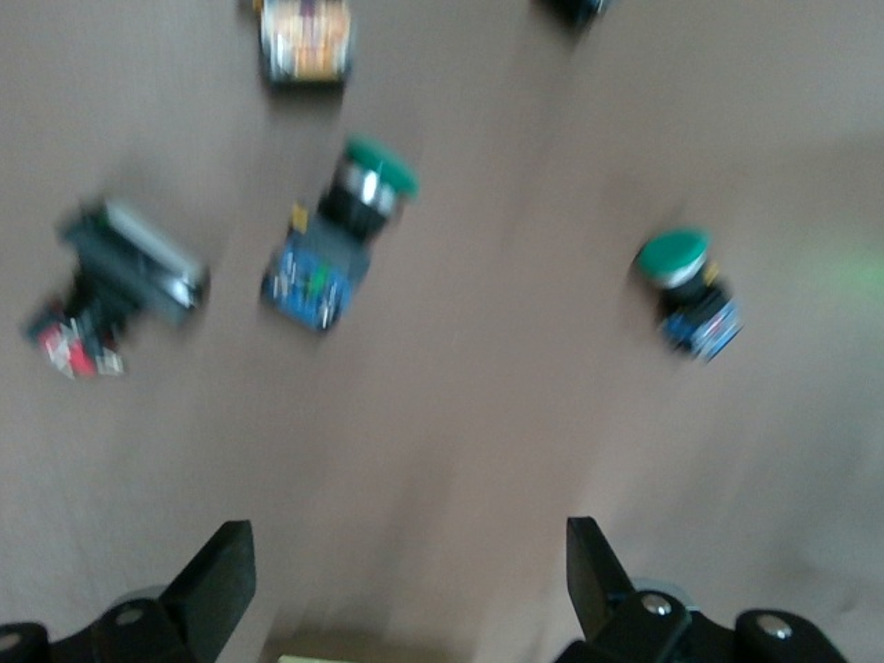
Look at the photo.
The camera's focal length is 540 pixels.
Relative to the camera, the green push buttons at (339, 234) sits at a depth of 22.2 centimeters.
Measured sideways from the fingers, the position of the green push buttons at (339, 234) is 3.3 centimeters to the left.
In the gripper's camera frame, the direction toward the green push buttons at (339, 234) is up.
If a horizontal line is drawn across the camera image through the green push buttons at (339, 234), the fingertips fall below it.
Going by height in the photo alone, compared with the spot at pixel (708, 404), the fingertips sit lower.
